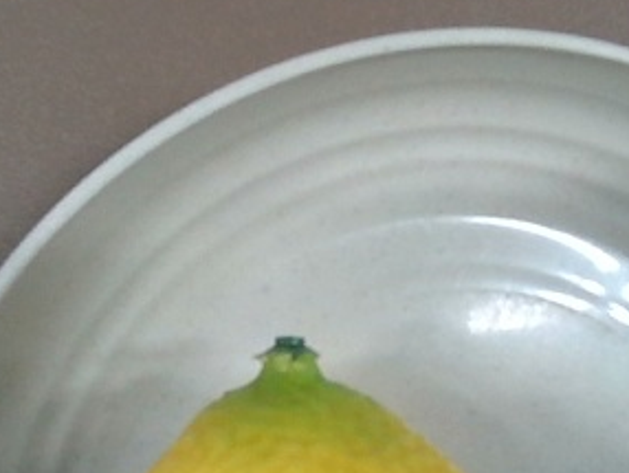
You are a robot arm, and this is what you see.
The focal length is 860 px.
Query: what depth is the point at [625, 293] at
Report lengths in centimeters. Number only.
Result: 15.5
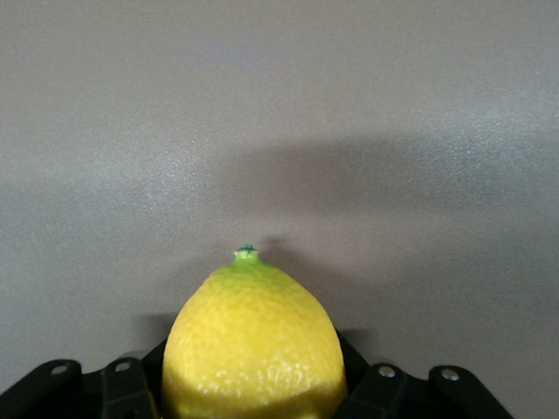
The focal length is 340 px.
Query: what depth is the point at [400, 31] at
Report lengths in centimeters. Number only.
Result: 13.4
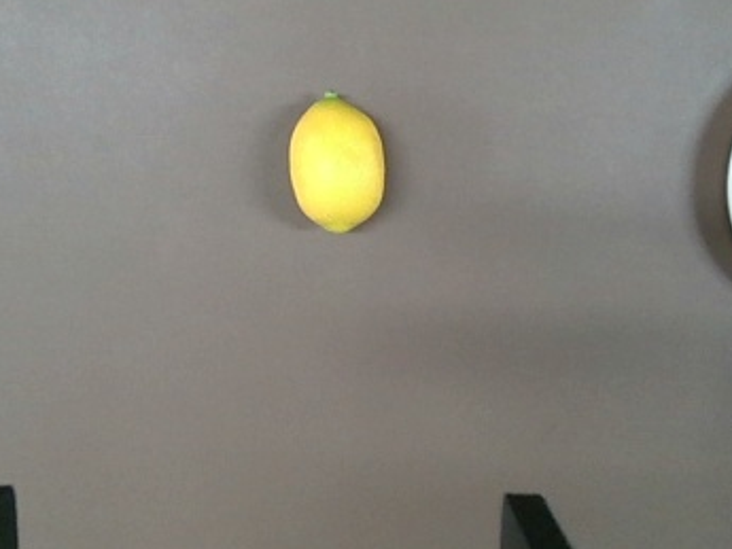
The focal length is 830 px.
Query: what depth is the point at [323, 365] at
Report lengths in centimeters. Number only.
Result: 60.2
